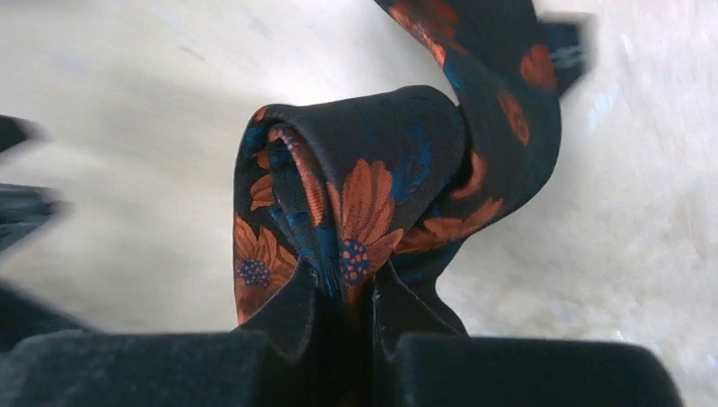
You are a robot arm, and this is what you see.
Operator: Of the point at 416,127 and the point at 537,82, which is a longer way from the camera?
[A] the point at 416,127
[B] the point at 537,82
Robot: B
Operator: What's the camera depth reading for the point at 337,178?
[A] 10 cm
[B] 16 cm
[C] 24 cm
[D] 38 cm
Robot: A
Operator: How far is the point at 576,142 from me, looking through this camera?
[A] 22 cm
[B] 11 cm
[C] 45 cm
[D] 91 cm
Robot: A
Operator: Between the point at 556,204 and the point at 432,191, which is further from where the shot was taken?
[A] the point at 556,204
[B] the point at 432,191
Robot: A
